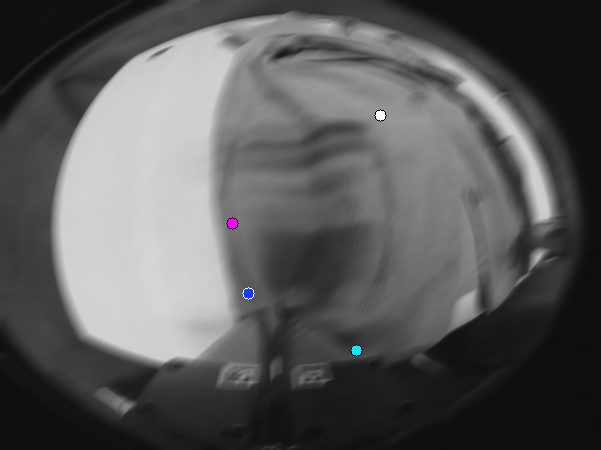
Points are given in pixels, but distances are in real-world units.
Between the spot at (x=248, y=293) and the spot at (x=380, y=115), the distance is 225mm.
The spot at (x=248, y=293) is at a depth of 144mm.
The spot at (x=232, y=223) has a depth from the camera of 142mm.
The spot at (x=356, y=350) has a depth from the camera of 145mm.
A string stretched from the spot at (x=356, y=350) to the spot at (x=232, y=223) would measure 169mm.
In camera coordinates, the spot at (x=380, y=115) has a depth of 164mm.
